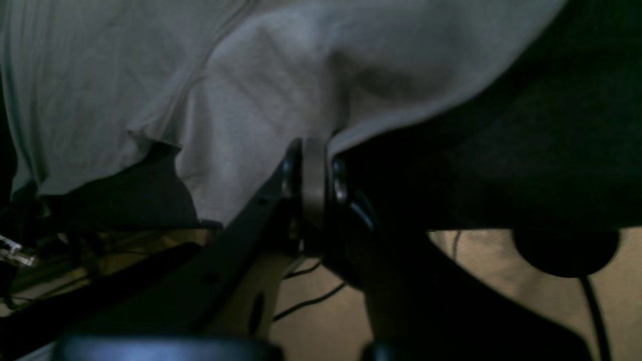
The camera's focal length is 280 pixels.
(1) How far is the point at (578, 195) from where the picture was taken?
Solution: 8.5 cm
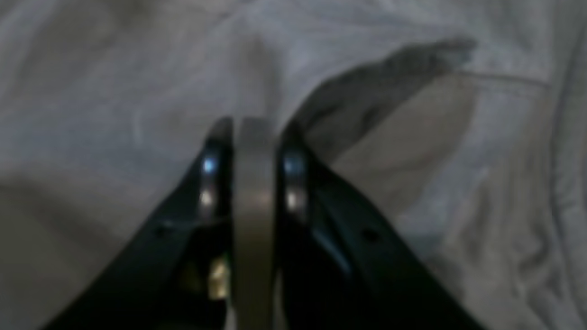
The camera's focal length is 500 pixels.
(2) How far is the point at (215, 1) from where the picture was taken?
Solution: 17.1 cm
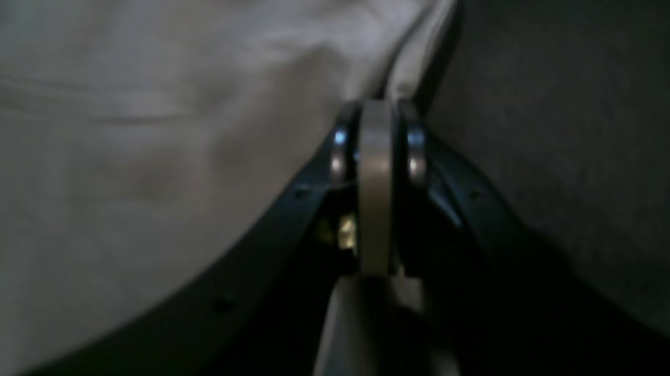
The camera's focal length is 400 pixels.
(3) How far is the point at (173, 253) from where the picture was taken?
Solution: 13.9 cm
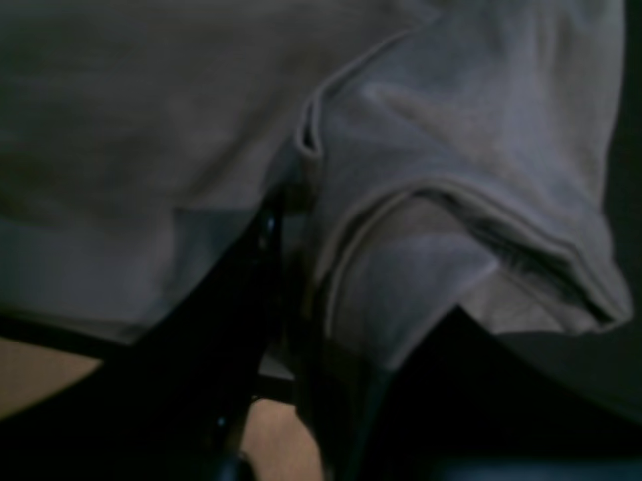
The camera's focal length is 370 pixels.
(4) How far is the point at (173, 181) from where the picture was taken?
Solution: 16.4 cm
